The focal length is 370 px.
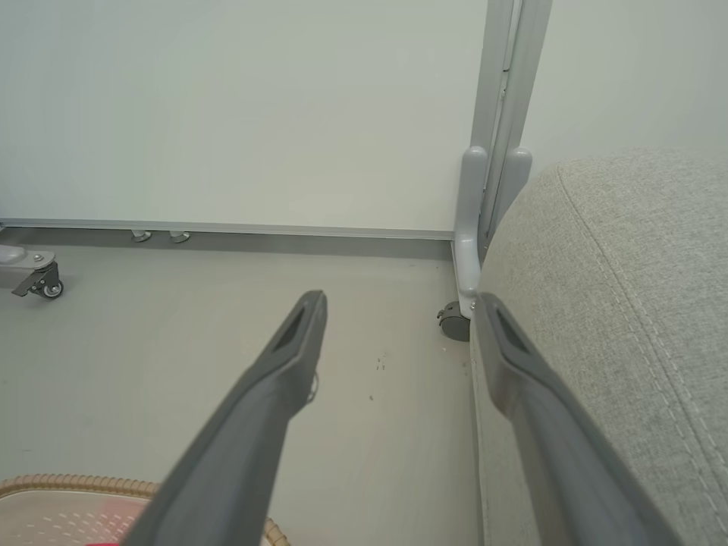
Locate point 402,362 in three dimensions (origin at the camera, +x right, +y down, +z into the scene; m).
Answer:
(0.057, 0.133, 0.553)

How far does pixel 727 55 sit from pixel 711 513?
620mm

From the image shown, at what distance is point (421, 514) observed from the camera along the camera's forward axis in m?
0.401

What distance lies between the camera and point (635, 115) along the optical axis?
20.19 inches

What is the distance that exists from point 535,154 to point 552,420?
594mm

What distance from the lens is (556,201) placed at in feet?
0.926

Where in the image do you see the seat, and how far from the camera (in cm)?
[696, 304], 16.4 cm

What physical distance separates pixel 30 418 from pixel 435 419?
0.555 meters

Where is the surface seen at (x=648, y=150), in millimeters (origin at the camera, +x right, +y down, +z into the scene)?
(232, -100, 287)

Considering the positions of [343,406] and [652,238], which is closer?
[652,238]

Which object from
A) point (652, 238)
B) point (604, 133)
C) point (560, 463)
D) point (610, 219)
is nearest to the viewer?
point (560, 463)

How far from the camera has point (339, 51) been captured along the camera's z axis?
517mm

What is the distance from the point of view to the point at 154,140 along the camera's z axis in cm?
63.2

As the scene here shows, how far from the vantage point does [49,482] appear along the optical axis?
30.0cm

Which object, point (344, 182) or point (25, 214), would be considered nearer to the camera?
point (344, 182)

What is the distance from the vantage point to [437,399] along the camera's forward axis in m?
0.504

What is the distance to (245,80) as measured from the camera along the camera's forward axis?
21.86 inches

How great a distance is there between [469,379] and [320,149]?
42.6 cm
